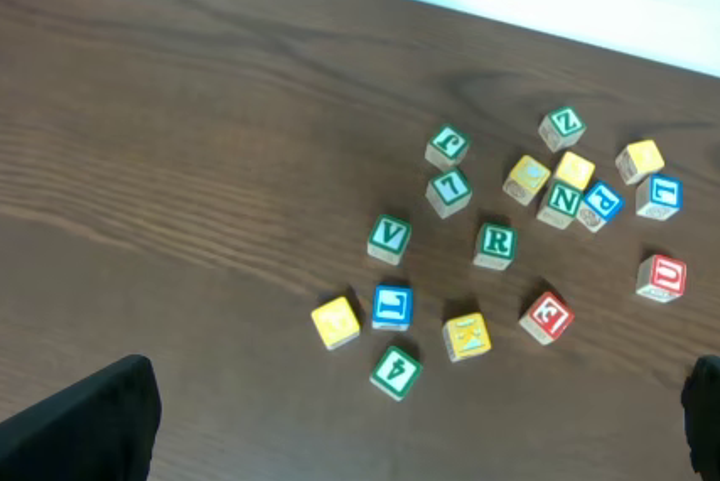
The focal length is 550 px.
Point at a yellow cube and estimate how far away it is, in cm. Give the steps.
Pixel: (333, 318)
Edges: (327, 305), (345, 341)
Size in the image = √((345 - 327)² + (341 - 305)²) = 40 px
Real size ≈ 3.2 cm
Depth = focal length × real size / size in the image = 550 × 3.2 / 40 = 44.0 cm
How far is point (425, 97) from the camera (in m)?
0.568
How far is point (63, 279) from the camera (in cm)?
46.1
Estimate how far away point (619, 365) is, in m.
0.474
